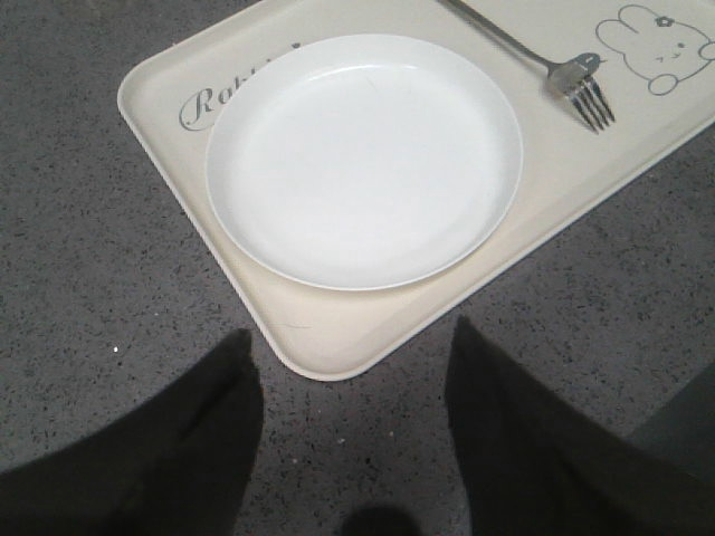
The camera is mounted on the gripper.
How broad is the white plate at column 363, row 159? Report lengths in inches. 7.2 inches
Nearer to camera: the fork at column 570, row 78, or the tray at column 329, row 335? the tray
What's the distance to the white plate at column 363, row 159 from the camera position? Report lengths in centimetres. 33.9 centimetres
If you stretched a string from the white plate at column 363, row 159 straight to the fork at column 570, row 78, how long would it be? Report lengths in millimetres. 137 millimetres
